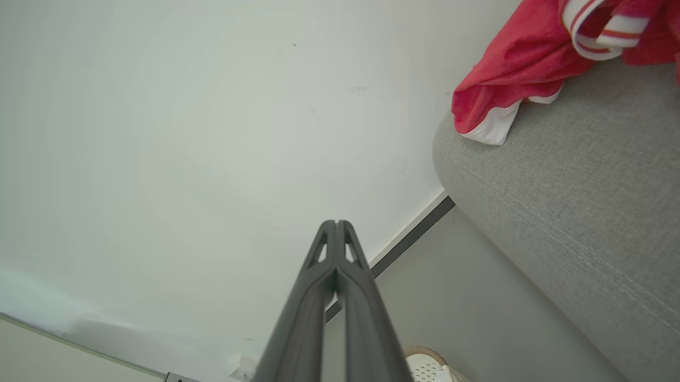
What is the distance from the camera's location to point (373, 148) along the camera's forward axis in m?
0.660

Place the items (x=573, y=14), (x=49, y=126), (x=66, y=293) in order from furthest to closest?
1. (x=66, y=293)
2. (x=49, y=126)
3. (x=573, y=14)

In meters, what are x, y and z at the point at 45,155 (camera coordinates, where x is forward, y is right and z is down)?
(0.592, -0.704, -0.139)

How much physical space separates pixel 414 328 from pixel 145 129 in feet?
2.663

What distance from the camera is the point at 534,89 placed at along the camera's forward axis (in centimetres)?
21.1

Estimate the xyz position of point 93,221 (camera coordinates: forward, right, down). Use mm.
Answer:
(692, -669, 26)

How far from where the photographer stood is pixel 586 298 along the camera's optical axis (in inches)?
7.27

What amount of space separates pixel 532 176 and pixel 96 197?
35.99 inches

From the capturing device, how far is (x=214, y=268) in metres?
0.806

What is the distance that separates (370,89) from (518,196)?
451 millimetres

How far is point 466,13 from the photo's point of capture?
0.530 metres

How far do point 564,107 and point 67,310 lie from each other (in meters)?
1.351

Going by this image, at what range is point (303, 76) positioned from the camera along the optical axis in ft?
1.864

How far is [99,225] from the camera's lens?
701 mm

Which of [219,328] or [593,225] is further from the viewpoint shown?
[219,328]

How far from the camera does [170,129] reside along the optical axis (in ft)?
1.963

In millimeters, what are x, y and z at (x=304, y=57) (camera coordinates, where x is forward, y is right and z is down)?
(550, -69, -334)

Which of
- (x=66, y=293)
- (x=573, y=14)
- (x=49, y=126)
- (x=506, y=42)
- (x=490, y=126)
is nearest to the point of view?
(x=573, y=14)

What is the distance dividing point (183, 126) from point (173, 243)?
0.351 m

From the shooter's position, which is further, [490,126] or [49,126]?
[49,126]

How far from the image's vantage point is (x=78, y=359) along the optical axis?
2.351ft

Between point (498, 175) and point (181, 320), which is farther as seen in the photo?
point (181, 320)

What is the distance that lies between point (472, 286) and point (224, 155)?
0.670 meters
